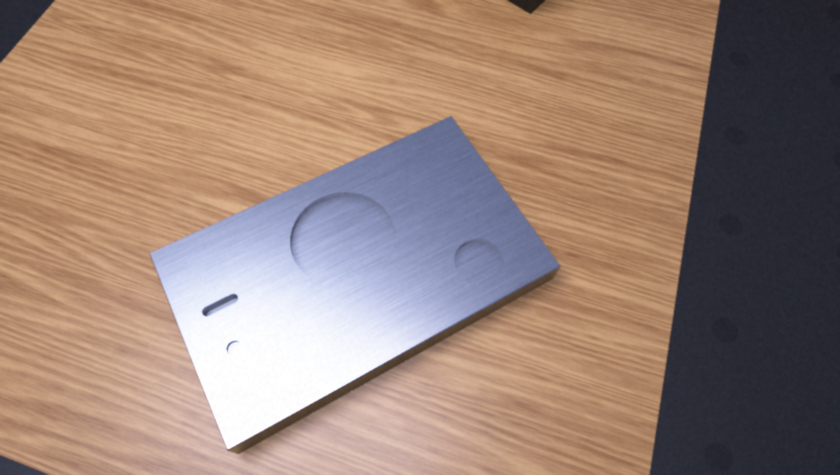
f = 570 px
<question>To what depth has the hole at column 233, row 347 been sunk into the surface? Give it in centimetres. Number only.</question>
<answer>0.3</answer>
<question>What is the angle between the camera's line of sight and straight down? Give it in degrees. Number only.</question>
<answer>26</answer>
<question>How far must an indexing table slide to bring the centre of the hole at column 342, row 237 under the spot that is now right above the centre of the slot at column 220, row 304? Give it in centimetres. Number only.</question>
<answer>6.4</answer>
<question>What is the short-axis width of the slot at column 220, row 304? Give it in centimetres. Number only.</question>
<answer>0.5</answer>
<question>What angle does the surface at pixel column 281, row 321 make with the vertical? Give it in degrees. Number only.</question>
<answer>90</answer>
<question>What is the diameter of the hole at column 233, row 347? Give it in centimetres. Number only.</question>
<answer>0.7</answer>
